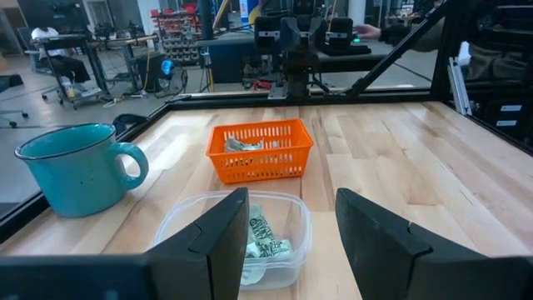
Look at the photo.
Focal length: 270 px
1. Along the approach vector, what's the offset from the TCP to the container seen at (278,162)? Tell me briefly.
Estimated 273 millimetres.
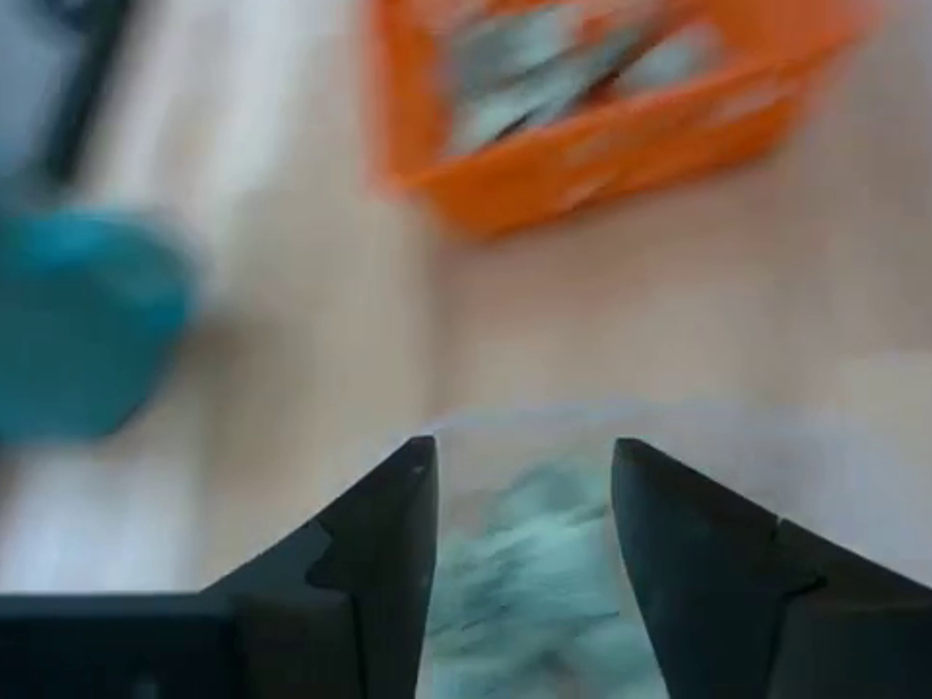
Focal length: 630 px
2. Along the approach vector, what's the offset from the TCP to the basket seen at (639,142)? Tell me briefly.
Estimated 122 millimetres.
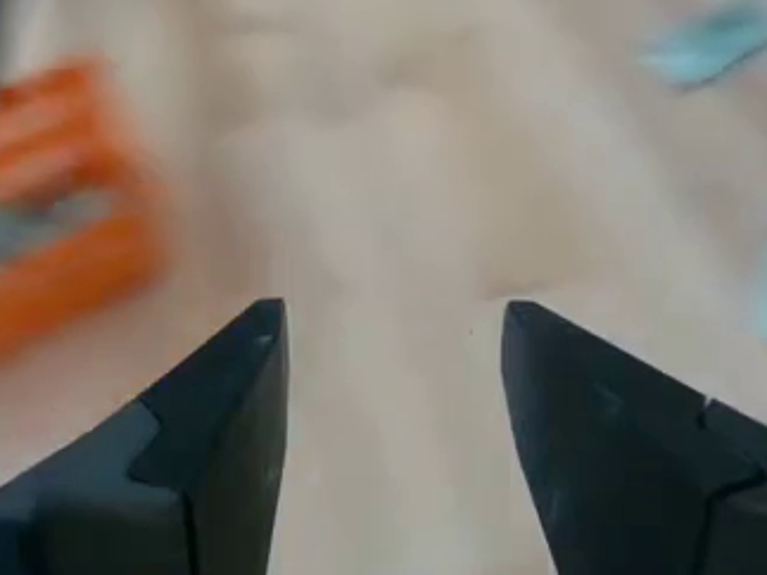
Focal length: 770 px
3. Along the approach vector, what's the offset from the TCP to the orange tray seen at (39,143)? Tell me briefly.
Estimated 280 millimetres.
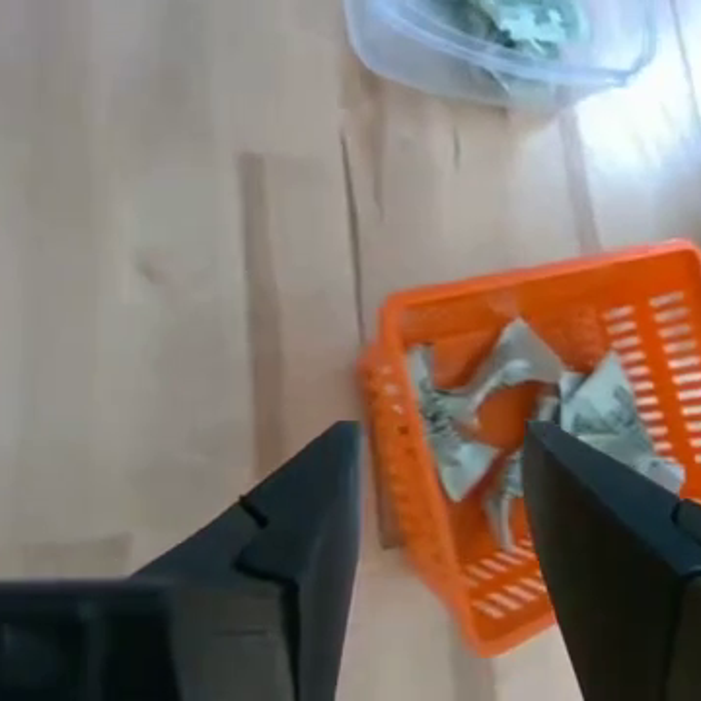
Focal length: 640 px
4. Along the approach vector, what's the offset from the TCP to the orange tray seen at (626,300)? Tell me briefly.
Estimated 179 millimetres.
